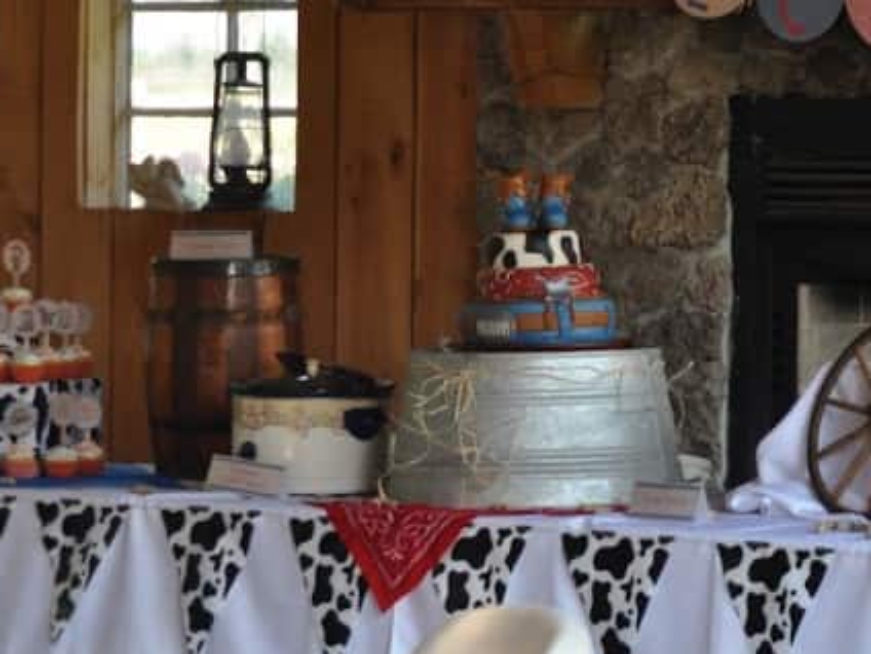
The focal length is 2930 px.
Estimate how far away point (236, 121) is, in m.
7.238
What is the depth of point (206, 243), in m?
6.277
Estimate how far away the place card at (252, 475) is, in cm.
559.8
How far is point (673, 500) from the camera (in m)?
5.258
